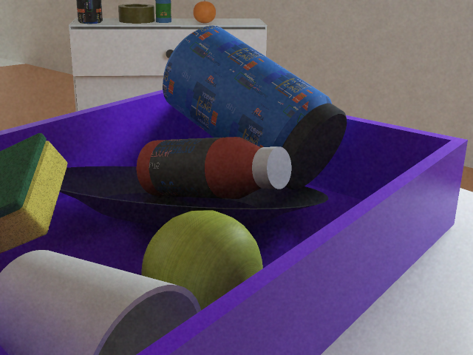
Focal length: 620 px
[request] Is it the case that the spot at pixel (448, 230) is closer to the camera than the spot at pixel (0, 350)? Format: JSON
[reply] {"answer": false}
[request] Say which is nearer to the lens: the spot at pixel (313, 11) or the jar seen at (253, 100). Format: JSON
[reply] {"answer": "jar seen at (253, 100)"}
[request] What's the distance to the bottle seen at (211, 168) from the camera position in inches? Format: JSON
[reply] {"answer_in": 17.6}
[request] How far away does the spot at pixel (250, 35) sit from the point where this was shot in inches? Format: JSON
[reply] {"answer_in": 74.9}
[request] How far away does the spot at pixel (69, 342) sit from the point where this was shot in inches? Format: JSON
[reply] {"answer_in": 10.3}
